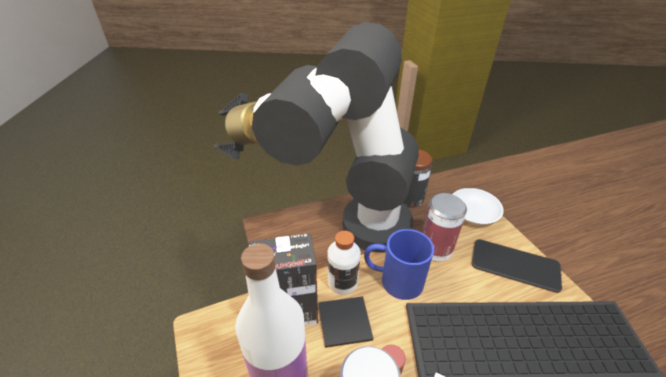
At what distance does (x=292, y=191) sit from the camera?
2081 millimetres

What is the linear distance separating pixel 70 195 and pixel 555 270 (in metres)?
2.260

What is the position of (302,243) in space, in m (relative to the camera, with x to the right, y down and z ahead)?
(-0.044, 0.080, 0.552)

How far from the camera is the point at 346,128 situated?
2.569 metres

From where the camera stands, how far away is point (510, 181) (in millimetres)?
914

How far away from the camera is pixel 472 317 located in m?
0.623

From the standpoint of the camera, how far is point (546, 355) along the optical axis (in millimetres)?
574

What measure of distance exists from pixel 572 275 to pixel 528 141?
1995 millimetres

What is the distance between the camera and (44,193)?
6.721ft

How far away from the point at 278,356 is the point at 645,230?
0.816 m

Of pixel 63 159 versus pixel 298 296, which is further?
pixel 63 159

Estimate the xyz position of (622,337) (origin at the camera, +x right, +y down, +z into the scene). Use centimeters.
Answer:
(45.3, 23.3, 59.7)

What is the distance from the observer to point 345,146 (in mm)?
2408

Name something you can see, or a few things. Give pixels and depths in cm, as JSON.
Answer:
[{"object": "keyboard", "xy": [526, 340], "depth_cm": 59.1}, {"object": "bowl", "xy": [480, 206], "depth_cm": 83.7}, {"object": "tile", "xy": [345, 322], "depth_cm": 62.2}, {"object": "phone", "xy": [517, 265], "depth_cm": 71.1}]

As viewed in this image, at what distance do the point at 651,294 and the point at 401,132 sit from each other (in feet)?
1.736

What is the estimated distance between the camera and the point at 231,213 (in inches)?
76.71

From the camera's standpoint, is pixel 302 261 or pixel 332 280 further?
pixel 332 280

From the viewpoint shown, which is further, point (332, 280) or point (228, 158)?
point (228, 158)
